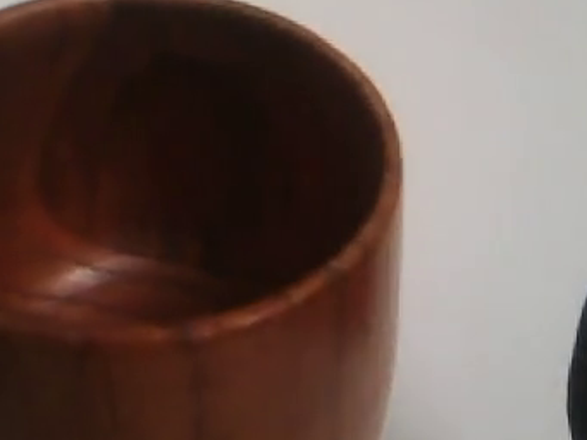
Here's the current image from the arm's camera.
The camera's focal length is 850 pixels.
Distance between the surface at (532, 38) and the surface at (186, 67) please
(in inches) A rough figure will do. 7in
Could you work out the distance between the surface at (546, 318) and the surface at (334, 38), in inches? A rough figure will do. 5in
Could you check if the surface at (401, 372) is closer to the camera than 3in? no
